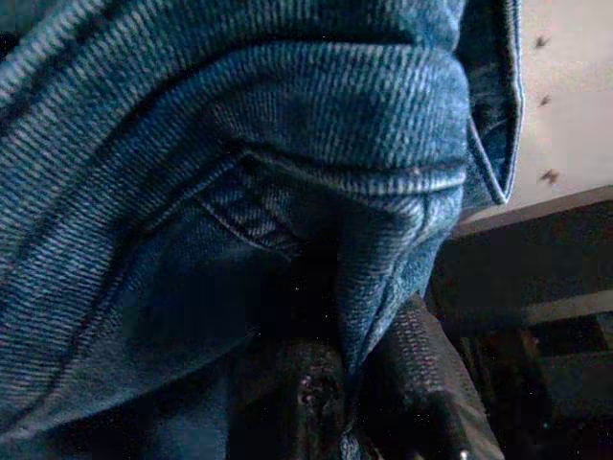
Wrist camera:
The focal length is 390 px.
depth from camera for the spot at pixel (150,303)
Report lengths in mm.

83 mm

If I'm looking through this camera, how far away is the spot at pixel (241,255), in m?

0.088 m

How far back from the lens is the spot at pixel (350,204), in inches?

2.3 in

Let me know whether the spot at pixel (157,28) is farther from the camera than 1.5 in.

Yes

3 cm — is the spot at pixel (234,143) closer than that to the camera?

No

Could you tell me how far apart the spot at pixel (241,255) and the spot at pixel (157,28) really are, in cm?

4.9 cm

